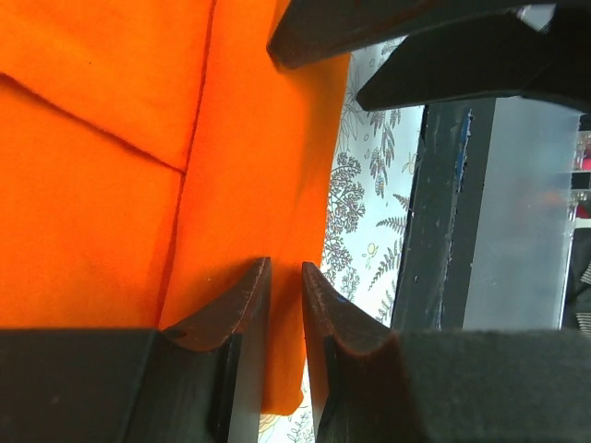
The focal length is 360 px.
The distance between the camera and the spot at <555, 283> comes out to 60 centimetres.
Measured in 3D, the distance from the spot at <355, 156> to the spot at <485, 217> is 22 centimetres.
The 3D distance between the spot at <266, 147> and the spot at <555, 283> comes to 66 centimetres.
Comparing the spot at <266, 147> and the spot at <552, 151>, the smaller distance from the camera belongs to the spot at <266, 147>.
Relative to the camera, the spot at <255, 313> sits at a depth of 9 centimetres.
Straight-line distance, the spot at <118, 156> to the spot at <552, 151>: 61 centimetres.
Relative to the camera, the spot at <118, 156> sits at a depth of 13 centimetres.
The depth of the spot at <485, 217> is 37 centimetres.
